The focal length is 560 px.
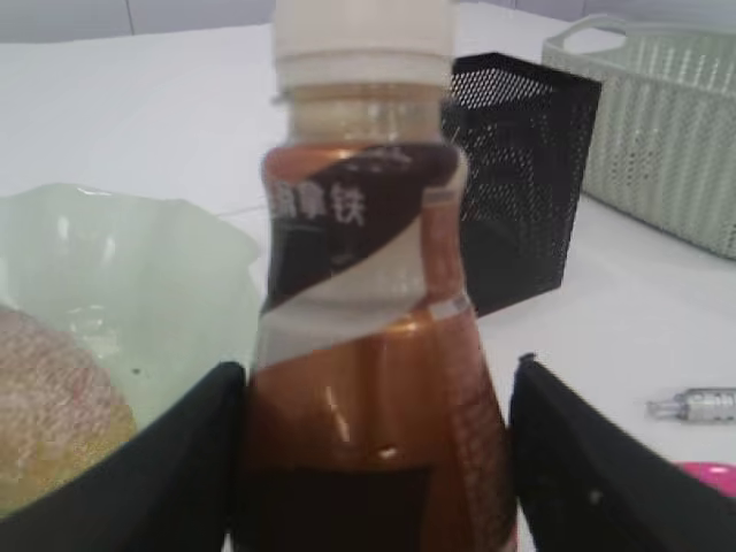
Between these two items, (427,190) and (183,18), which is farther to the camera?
(183,18)

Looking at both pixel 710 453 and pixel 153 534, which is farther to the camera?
pixel 710 453

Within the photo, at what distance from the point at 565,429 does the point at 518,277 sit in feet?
0.644

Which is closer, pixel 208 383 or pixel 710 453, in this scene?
pixel 208 383

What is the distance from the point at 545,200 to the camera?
0.862 ft

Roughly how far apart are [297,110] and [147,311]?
0.634ft

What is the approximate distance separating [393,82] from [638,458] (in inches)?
2.60

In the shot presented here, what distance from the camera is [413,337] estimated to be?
0.291 ft

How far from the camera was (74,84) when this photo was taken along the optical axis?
0.581m

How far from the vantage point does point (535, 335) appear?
0.263 meters

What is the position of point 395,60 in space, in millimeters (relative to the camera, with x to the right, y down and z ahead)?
(4, -30, 86)

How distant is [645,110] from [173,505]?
331 millimetres

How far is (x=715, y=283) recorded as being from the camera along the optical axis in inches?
11.79

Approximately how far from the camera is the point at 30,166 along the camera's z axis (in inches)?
16.30

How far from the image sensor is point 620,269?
30.9cm

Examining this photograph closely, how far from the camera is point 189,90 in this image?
570mm

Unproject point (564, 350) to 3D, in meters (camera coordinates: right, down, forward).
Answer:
(0.088, 0.042, 0.254)

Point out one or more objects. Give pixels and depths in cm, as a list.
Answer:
- coffee (368, 345): 8.7 cm
